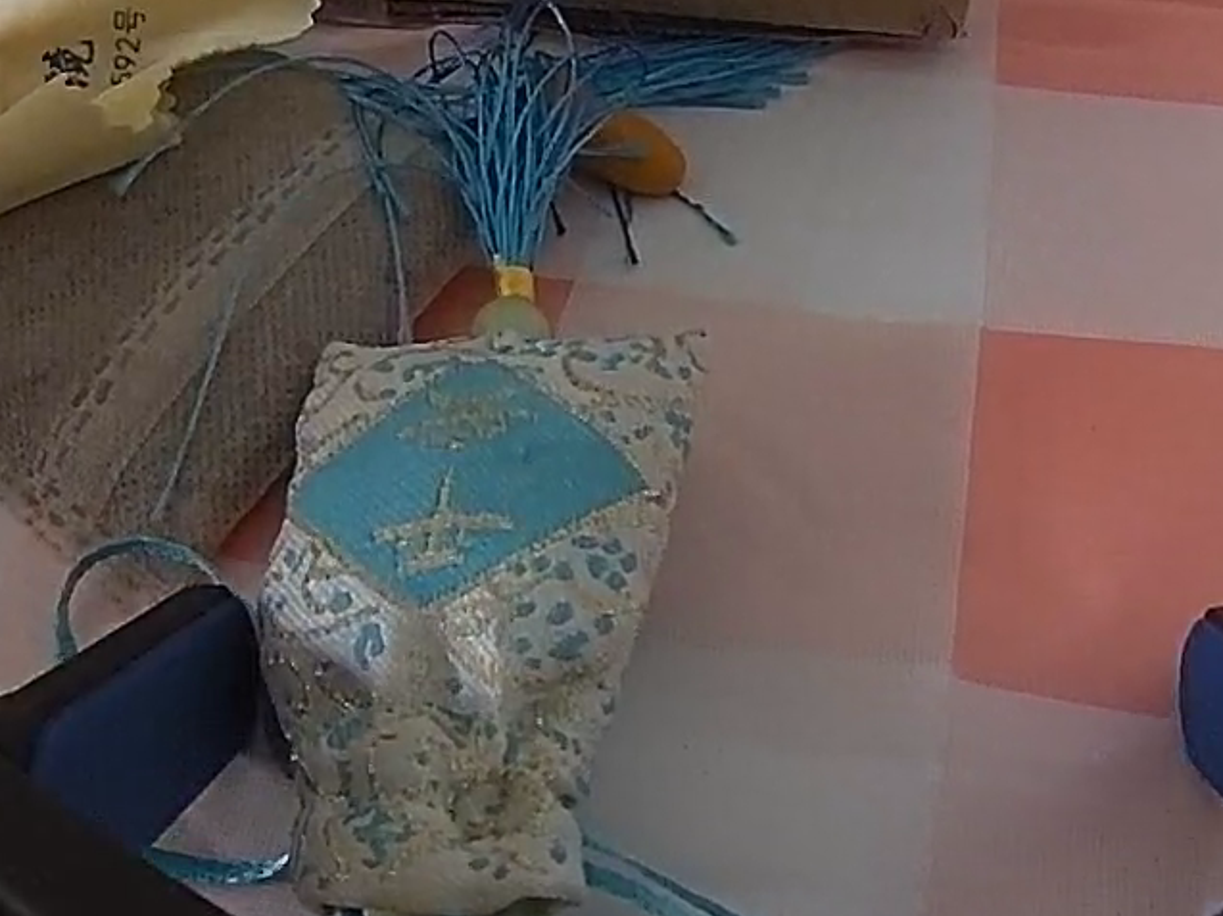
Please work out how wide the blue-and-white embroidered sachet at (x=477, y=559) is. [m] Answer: Around 0.036 meters across.
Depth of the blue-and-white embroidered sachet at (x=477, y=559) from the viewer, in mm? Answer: Its depth is about 131 millimeters.
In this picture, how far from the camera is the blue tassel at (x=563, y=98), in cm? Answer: Close to 20.1 centimeters.
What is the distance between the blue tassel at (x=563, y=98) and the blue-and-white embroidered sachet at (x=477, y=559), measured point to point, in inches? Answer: approx 3.4 inches
